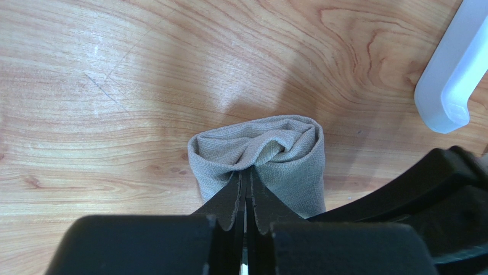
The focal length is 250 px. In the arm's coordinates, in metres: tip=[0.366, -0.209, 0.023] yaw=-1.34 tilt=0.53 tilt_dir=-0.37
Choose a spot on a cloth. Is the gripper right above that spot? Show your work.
Cloth: at (275, 143)
Where the gripper would land: (240, 161)
Gap right in the image ≈ 0.014 m
Gap up in the image ≈ 0.021 m
Image right, in the arm's axes = (cos(yaw), sin(yaw)) = (cos(-1.34), sin(-1.34)) = (0.229, -0.973)
Image up, in the arm's axes = (-sin(yaw), cos(yaw)) = (0.973, 0.229)
Move = gap right × image right + gap up × image up = 0.014 × (0.229, -0.973) + 0.021 × (0.973, 0.229) = (0.024, -0.009) m
Goal = tip + move = (0.366, -0.209) + (0.024, -0.009) = (0.390, -0.218) m
Distance to move = √(0.024² + (-0.009)²) = 0.026 m
Lined up (within 0.02 m)? 0.026 ≥ 0.02, so no
